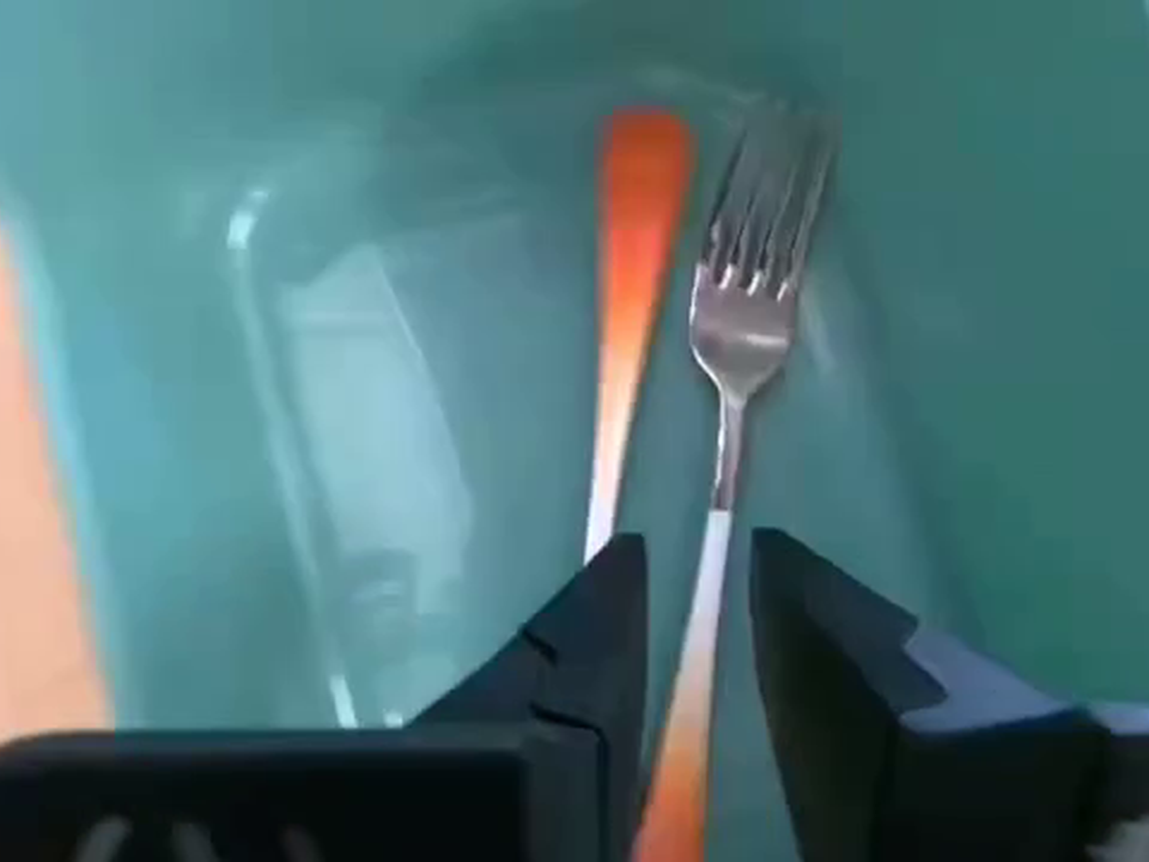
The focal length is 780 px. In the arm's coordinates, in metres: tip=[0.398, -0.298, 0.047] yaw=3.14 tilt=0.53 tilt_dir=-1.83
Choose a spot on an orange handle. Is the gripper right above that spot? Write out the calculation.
Orange handle: pixel (673, 803)
Going straight down, the gripper lands at: (647, 561)
Gap right in the picture ≈ 0.004 m
Gap up in the picture ≈ -0.044 m
Picture right, in the arm's axes = (cos(yaw), sin(yaw)) = (cos(3.14), sin(3.14)) = (-1.000, 0.002)
Picture up, in the arm's axes = (-sin(yaw), cos(yaw)) = (-0.002, -1.000)
Move = gap right × picture right + gap up × picture up = 0.004 × (-1.000, 0.002) + (-0.044) × (-0.002, -1.000) = (-0.004, 0.044) m
Target = tip + move = (0.398, -0.298) + (-0.004, 0.044) = (0.394, -0.254) m
Distance to move = √((-0.004)² + 0.044²) = 0.044 m
Lined up (within 0.02 m)? 0.044 ≥ 0.02, so no
